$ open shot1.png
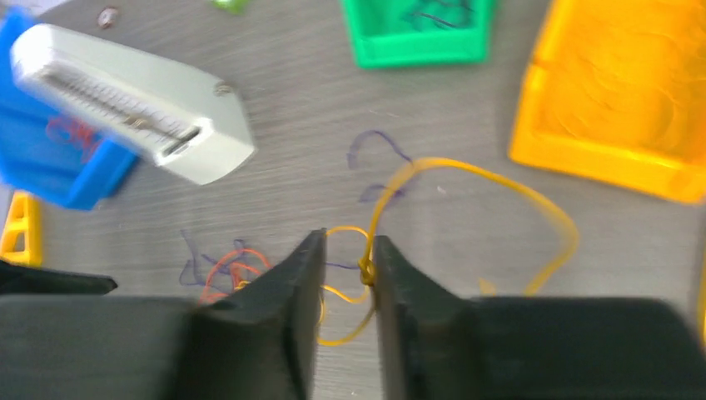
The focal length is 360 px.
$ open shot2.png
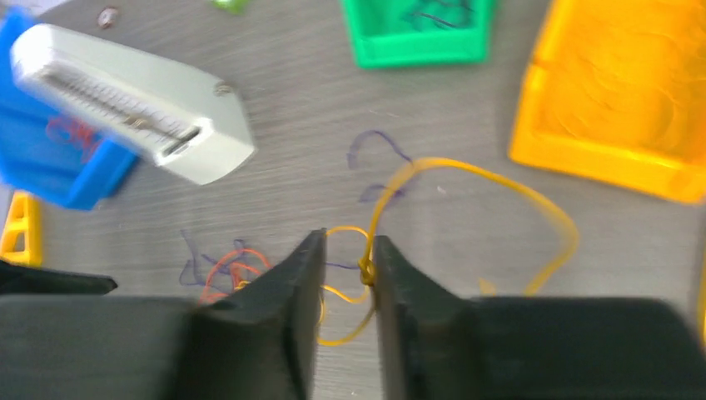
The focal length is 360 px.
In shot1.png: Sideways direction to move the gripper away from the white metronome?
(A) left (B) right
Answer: (B)
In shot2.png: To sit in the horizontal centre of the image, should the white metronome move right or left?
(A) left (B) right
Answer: (B)
